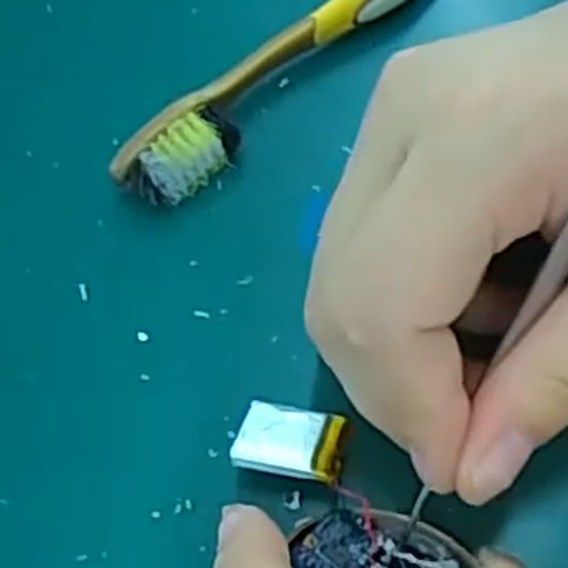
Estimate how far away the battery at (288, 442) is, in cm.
21.0
